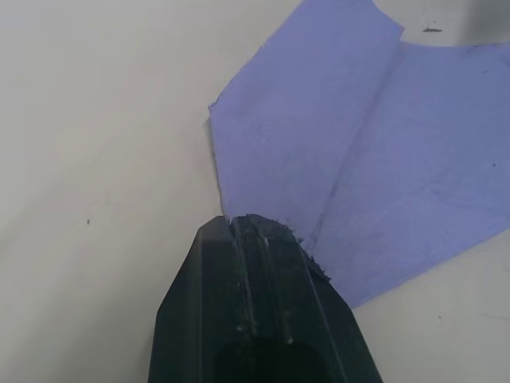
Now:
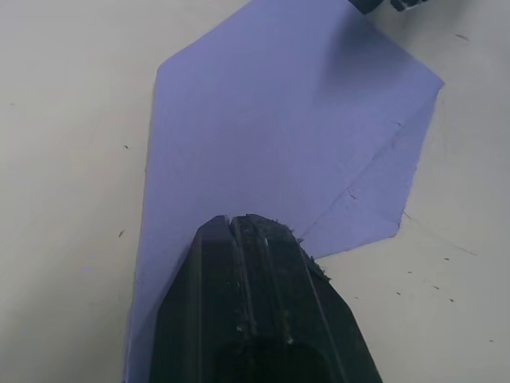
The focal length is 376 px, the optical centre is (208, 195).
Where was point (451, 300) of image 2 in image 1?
out of view
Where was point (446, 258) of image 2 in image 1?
out of view
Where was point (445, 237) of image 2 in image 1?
out of view
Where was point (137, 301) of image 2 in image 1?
hidden
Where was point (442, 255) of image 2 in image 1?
out of view
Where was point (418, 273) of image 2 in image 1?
out of view
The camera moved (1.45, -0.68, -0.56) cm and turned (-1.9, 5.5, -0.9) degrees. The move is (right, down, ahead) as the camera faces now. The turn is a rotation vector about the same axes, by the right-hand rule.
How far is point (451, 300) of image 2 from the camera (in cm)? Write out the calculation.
Match in image 1: out of view, so can't triangulate
Estimated depth ≈ 10.4 cm
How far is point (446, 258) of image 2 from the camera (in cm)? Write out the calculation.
Match in image 1: out of view, so can't triangulate
Estimated depth ≈ 10.8 cm
